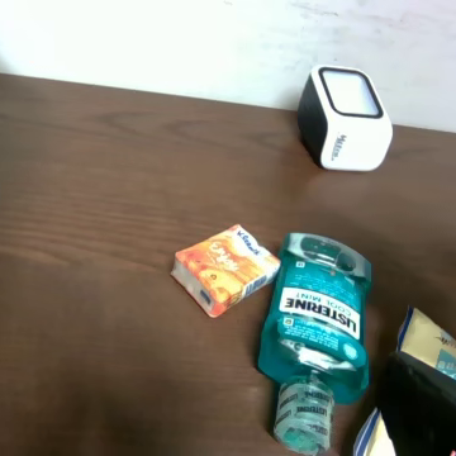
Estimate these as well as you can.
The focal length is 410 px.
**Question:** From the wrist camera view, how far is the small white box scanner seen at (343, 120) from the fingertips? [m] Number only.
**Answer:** 0.448

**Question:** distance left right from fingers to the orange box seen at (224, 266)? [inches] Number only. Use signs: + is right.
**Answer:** +1.4

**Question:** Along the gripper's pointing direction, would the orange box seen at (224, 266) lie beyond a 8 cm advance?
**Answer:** Yes.

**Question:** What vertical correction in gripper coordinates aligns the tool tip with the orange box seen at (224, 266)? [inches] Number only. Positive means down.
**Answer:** +3.6

